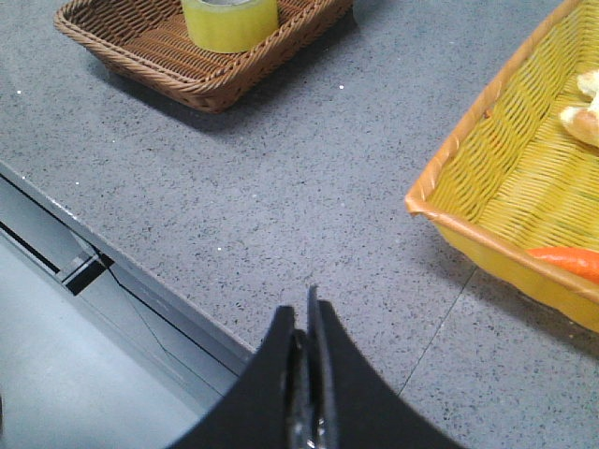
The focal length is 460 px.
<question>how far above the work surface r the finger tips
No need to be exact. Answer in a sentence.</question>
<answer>The fingertips are 20 centimeters off the work surface.</answer>
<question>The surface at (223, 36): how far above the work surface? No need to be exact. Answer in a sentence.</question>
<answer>Measured up from the work surface, the surface at (223, 36) is at 4 centimeters.</answer>
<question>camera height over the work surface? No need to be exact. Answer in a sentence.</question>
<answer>The lens's height over the work surface is 31 centimeters.</answer>
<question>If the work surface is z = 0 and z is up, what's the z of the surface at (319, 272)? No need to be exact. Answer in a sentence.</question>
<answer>Measured up from the work surface, the surface at (319, 272) is at 0 centimeters.</answer>
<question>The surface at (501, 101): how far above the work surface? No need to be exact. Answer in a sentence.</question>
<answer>Relative to the work surface, the height of the surface at (501, 101) is 5 centimeters.</answer>
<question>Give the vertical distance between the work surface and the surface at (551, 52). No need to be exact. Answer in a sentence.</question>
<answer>Relative to the work surface, the height of the surface at (551, 52) is 5 centimeters.</answer>
